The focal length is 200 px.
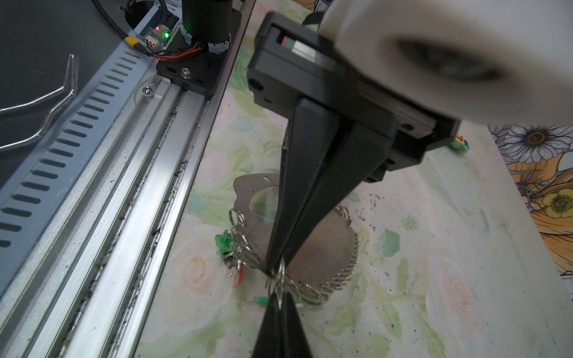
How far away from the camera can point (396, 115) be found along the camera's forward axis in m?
0.092

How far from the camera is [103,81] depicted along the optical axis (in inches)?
8.76

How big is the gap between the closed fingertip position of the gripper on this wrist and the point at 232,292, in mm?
108

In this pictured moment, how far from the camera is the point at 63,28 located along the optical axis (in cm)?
22.9

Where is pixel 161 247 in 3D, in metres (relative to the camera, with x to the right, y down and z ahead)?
(-0.108, 0.049, 0.182)

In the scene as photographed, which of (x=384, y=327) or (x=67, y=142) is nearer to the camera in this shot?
(x=67, y=142)

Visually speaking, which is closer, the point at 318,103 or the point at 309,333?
the point at 318,103

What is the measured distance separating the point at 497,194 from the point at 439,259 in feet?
0.984

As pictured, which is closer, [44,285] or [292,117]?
[292,117]

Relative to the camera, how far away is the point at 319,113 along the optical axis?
8.4cm

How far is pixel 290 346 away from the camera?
0.200 ft

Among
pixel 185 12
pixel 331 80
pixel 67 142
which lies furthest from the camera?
pixel 185 12

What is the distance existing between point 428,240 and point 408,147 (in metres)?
0.272

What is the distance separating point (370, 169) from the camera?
8.9 centimetres

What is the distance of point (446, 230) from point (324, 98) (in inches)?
14.62

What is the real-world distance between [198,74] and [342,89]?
24.6cm

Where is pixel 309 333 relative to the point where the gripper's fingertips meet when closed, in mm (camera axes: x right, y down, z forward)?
(29, 80, 100)

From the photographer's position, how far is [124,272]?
167 millimetres

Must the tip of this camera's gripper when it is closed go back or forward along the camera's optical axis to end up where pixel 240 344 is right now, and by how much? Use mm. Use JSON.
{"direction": "forward", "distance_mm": 78}

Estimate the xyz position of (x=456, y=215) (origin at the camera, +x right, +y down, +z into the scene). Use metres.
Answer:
(0.314, 0.043, 0.358)

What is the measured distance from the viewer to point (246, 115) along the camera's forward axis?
0.906ft

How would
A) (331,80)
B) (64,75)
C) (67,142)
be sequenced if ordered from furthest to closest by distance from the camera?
(64,75) → (67,142) → (331,80)

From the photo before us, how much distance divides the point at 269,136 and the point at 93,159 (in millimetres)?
188

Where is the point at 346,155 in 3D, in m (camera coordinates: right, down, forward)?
(0.029, -0.014, 0.087)

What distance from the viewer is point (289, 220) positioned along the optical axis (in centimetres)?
9.7

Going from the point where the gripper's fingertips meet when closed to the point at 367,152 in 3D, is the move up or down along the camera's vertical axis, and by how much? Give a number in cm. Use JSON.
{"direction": "up", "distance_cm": 6.5}

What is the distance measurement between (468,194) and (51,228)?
609mm
